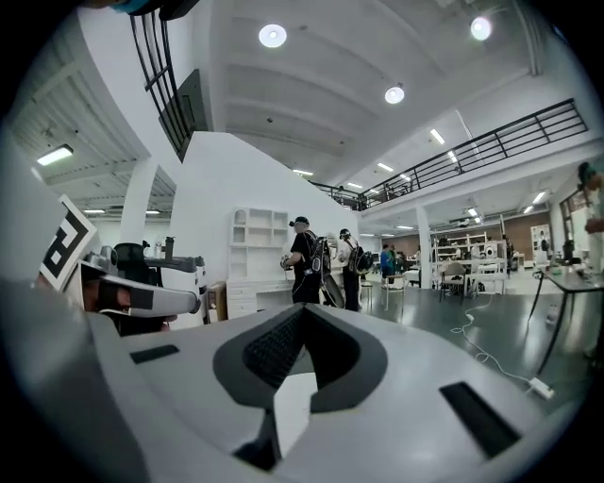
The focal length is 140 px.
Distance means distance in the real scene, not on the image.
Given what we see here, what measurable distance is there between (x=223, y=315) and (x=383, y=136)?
25.065 ft

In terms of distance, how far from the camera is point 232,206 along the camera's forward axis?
8.336 feet

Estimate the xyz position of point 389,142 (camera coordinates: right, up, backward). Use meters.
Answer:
(3.483, 3.783, -4.661)

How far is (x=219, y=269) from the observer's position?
227.4 cm

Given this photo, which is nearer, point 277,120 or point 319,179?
point 277,120

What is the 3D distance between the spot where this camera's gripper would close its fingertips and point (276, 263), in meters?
2.63

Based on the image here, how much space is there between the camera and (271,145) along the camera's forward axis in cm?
651.3

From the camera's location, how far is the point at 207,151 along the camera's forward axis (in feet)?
8.20

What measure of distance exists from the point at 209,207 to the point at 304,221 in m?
1.83

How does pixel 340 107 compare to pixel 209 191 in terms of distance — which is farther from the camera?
pixel 340 107

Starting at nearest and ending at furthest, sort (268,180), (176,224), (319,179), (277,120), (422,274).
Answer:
(176,224) < (268,180) < (422,274) < (277,120) < (319,179)

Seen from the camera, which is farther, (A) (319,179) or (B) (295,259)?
(A) (319,179)

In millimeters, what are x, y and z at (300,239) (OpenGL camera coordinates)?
(-34, -37, -1803)

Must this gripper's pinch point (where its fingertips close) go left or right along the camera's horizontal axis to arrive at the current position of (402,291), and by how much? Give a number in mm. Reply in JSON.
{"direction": "right", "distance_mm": 2060}

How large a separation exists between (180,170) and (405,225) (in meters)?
9.09

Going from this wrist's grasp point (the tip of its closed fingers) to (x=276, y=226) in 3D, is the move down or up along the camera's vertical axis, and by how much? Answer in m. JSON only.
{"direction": "up", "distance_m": 0.235}

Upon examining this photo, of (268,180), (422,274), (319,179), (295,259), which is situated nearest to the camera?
(295,259)

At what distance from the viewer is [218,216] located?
2419mm

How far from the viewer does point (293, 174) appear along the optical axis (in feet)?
10.42

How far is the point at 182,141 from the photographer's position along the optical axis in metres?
2.33

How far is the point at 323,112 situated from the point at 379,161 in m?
3.91

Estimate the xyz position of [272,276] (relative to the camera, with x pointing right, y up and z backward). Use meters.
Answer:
(-0.544, -0.716, -2.424)

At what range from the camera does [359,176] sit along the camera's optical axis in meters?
8.14

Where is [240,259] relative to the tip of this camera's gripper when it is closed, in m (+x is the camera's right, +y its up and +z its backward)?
(-1.099, -0.363, -2.260)

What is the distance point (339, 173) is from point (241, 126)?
5679 millimetres

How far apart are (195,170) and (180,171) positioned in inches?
13.35

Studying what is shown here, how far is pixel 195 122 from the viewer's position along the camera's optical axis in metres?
4.13
